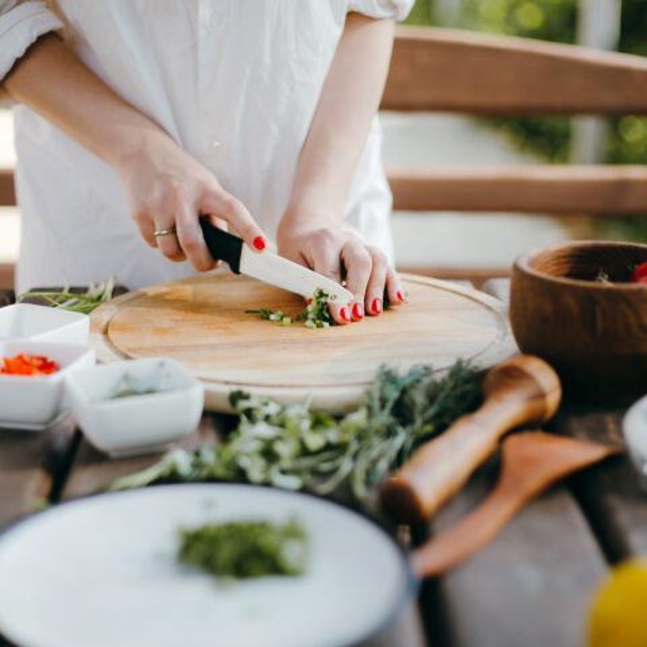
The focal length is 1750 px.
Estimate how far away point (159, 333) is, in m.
1.467
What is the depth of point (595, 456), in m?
1.173
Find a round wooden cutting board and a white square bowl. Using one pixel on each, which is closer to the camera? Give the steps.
Round wooden cutting board: at (298, 351), depth ≈ 141.1 cm
White square bowl: at (136, 410), depth ≈ 117.9 cm
Compare the depths: 117.9 < 141.1
Closer: white square bowl
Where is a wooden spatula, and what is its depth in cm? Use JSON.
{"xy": [508, 494], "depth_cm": 111.7}
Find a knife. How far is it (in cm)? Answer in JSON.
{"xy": [268, 266], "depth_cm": 152.4}
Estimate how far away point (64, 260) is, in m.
1.828
